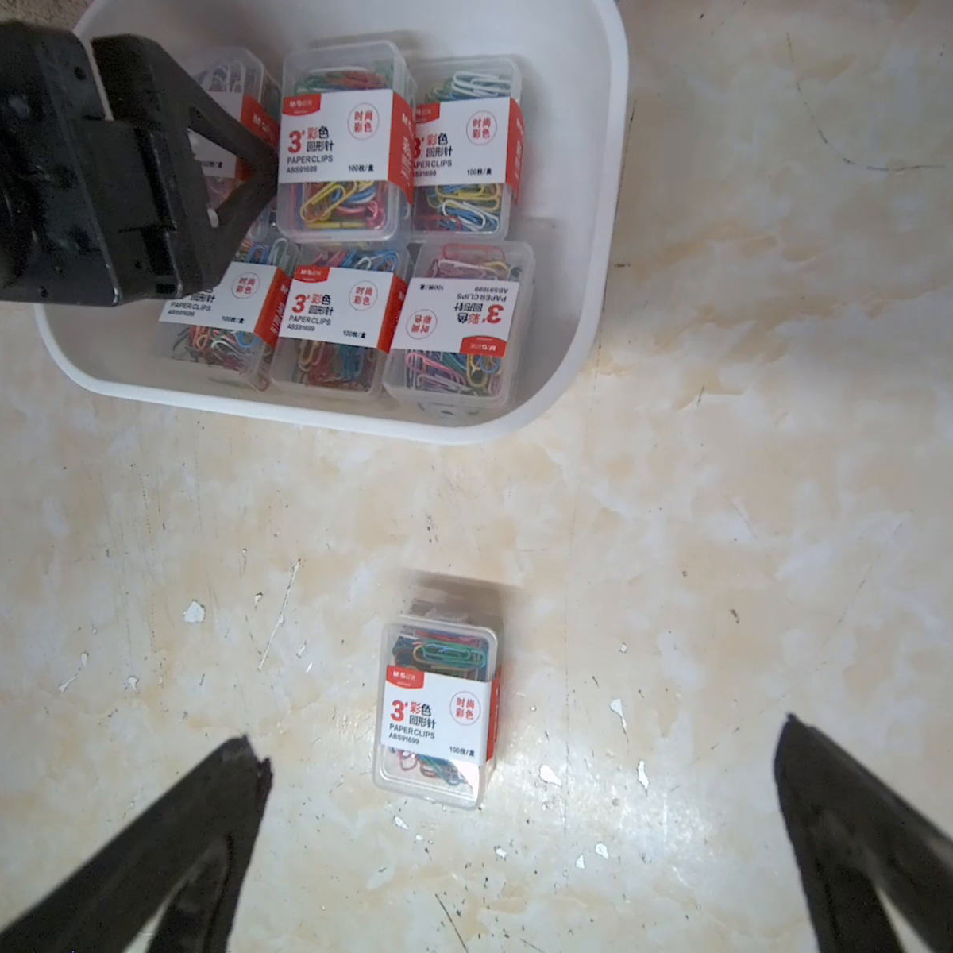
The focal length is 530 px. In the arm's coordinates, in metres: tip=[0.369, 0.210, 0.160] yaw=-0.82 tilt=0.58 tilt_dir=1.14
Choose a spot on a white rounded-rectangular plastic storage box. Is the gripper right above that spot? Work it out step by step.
White rounded-rectangular plastic storage box: pixel (565, 41)
Spot straight below the gripper: (604, 611)
Gap right in the picture ≈ -0.009 m
Gap up in the picture ≈ 0.211 m
Picture right, in the arm's axes = (cos(yaw), sin(yaw)) = (cos(-0.82), sin(-0.82)) = (0.682, -0.731)
Picture up, in the arm's axes = (-sin(yaw), cos(yaw)) = (0.731, 0.682)
Move = gap right * picture right + gap up * picture up = -0.009 * (0.682, -0.731) + 0.211 * (0.731, 0.682) = (0.148, 0.150) m
New position = tip + move = (0.369, 0.210) + (0.148, 0.150) = (0.517, 0.360) m
Distance to move = sqrt(0.148^2 + 0.150^2) = 0.211 m
Lined up (within 0.02 m)? 0.211 >= 0.02, so no
